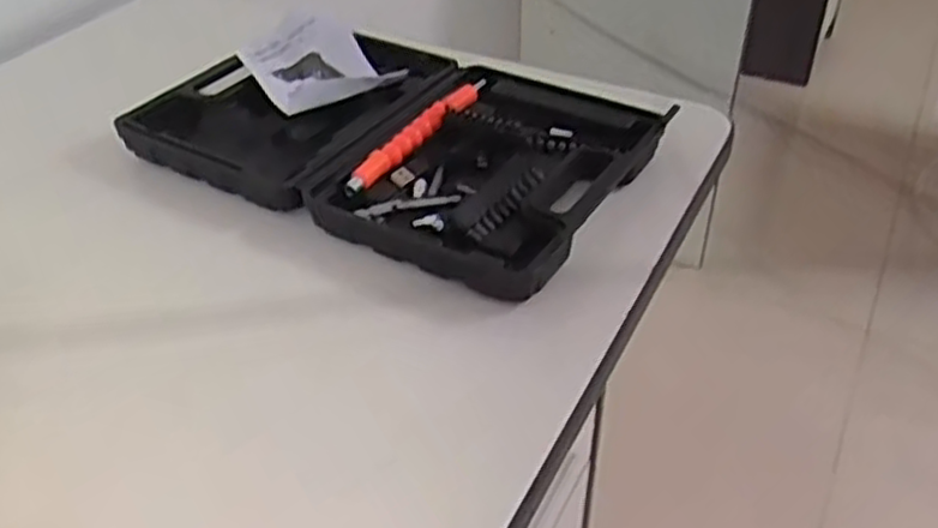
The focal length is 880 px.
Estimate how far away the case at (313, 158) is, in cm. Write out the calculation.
Edges: (118, 115), (582, 223)
Real span ≈ 34.0 cm
Span in pixels = √((582 - 118)² + (223 - 115)²) = 476 px
Distance from the camera = focal length · real span / span in pixels = 880 · 34.0 / 476 = 62.9 cm
